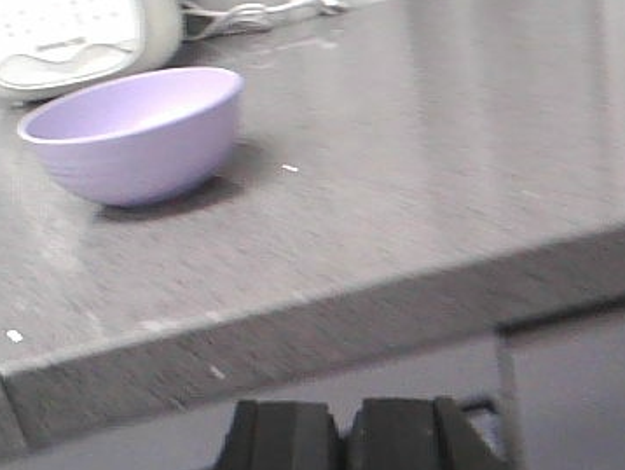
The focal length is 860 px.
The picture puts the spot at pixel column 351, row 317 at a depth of 39 centimeters.
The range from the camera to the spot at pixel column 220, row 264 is 43 centimeters.
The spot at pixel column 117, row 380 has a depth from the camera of 39 centimeters.
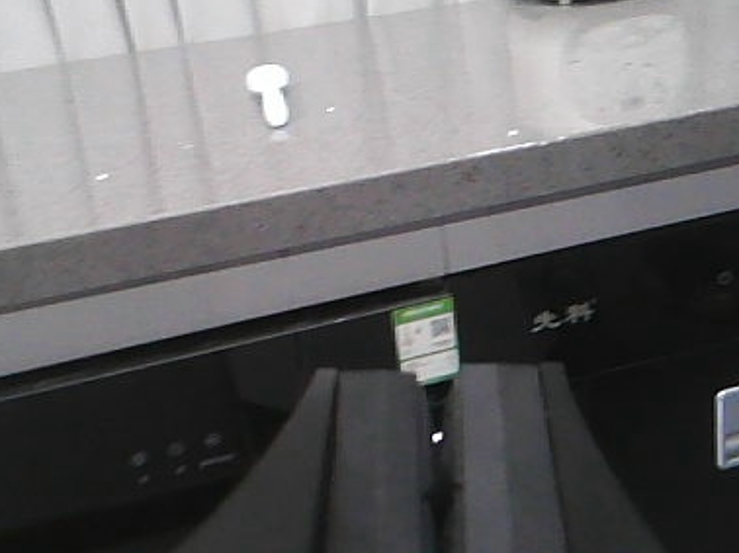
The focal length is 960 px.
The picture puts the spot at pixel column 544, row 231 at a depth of 70 centimeters.
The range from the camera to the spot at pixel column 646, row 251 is 73 centimeters.
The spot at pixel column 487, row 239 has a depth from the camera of 69 centimeters.
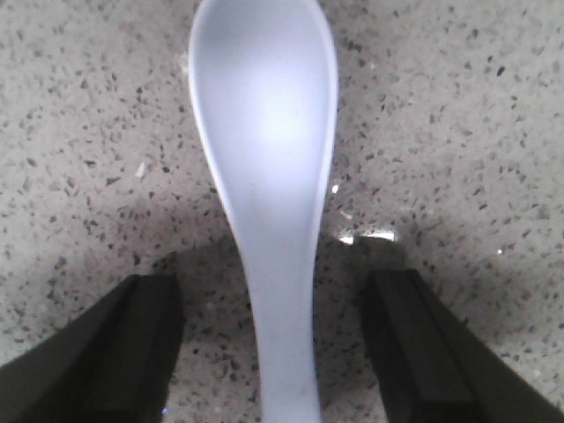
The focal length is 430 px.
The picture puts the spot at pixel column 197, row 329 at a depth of 13 centimeters.
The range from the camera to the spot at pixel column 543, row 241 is 13 centimeters.
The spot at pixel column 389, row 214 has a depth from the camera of 13 centimeters.
